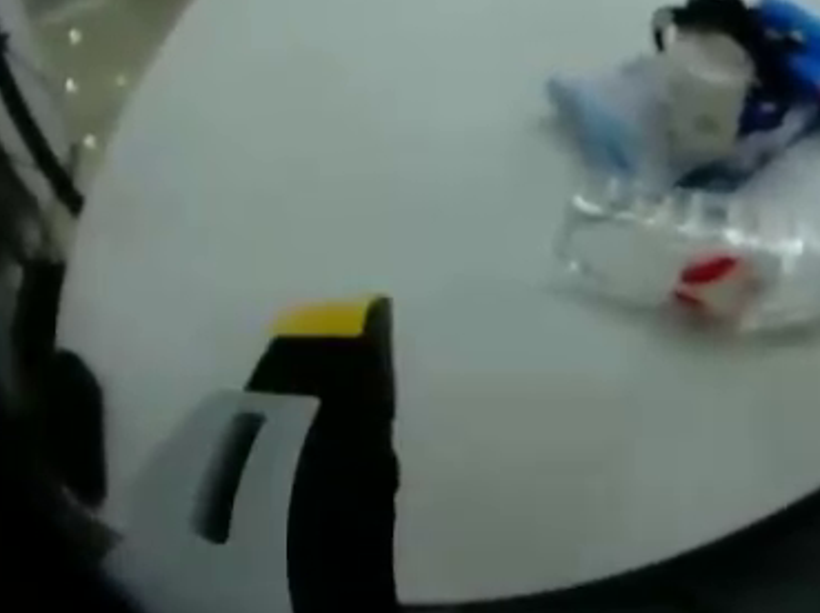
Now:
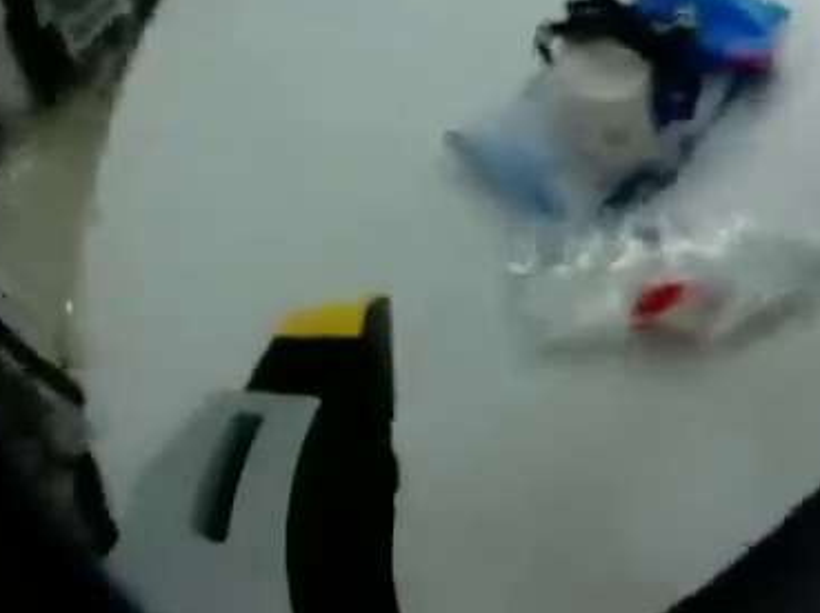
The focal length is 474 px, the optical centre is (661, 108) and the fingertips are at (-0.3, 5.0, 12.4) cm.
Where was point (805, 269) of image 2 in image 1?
out of view
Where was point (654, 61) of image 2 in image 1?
[757, 68]
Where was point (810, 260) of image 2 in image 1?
out of view
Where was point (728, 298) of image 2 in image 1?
[770, 290]
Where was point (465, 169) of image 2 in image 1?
[558, 119]
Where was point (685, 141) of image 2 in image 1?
[762, 154]
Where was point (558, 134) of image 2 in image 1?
[648, 117]
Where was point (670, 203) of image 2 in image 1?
[739, 195]
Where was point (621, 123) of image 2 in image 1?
[715, 113]
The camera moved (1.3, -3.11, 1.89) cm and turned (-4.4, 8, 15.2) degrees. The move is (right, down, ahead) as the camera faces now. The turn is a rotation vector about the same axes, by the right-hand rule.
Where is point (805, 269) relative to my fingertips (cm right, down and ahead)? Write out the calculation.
In image 1: out of view, so can't triangulate
Estimated depth ≈ 24.3 cm
Right of the camera ≈ 8.0 cm
Down from the camera ≈ 9.0 cm
Offset = (right, down, depth) - fingertips = (8.0, 9.0, 24.3) - (-0.3, 5.0, 12.4) = (8.3, 4.0, 11.9) cm
Would closing now pinch that exact spot? no
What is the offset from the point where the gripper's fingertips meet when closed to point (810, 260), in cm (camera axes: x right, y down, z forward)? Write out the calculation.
In image 1: out of view, so can't triangulate
Estimated depth ≈ 24.6 cm
Right of the camera ≈ 8.3 cm
Down from the camera ≈ 8.5 cm
Offset = (right, down, depth) - fingertips = (8.3, 8.5, 24.6) - (-0.3, 5.0, 12.4) = (8.6, 3.5, 12.2) cm
Would closing now pinch that exact spot? no
